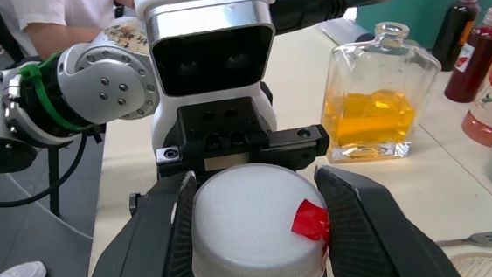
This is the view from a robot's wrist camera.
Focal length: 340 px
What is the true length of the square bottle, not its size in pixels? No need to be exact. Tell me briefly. My estimate is 14 cm.
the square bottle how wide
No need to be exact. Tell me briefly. Close to 10 cm.
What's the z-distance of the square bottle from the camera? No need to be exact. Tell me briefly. Estimated at 34 cm.
